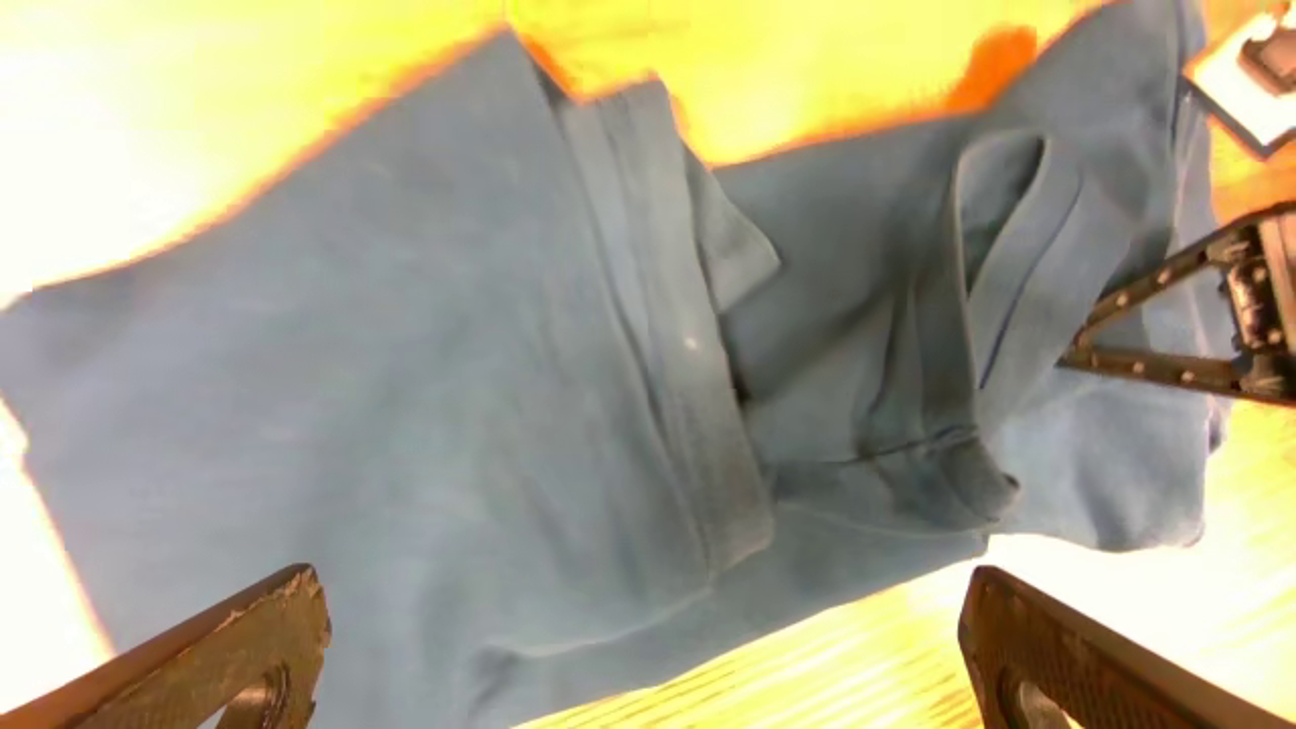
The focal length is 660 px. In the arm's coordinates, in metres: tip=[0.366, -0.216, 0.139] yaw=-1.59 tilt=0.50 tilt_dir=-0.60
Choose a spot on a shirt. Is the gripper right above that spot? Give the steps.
Shirt: at (509, 428)
Going straight down, the gripper lands at: (525, 441)
Error right in the image ≈ -0.006 m
Error up in the image ≈ 0.005 m
Image right, in the arm's axes = (cos(yaw), sin(yaw)) = (cos(-1.59), sin(-1.59)) = (-0.019, -1.000)
Image up, in the arm's axes = (-sin(yaw), cos(yaw)) = (1.000, -0.019)
Move = error right * image right + error up * image up = -0.006 * (-0.019, -1.000) + 0.005 * (1.000, -0.019) = (0.005, 0.006) m
Target = tip + move = (0.366, -0.216) + (0.005, 0.006) = (0.371, -0.210) m
Length of the move = sqrt(0.005^2 + 0.006^2) = 0.008 m
Lined up (within 0.02 m)? 0.008 < 0.02, so yes
